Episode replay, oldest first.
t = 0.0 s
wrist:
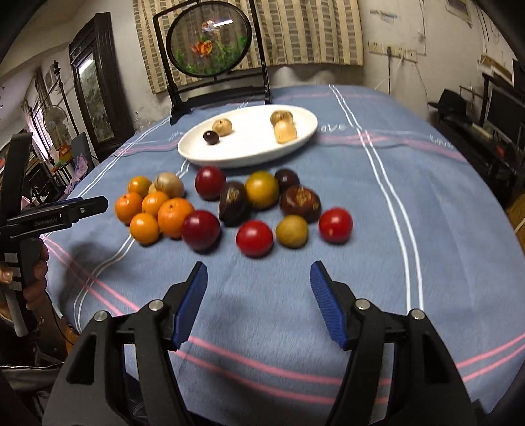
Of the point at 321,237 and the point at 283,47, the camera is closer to the point at 321,237.
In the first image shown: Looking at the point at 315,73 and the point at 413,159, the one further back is the point at 315,73.
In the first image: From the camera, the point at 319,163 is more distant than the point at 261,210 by 4.7 cm.
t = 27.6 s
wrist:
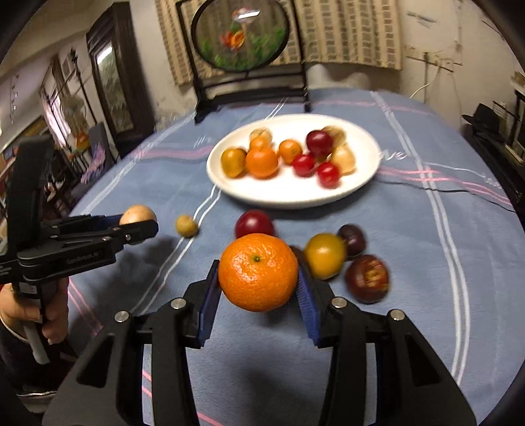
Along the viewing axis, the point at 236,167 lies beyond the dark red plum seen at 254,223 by 8.8 cm.
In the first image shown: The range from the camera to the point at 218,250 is 18.9 cm.
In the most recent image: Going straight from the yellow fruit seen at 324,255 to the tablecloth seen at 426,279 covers 11.3 cm.
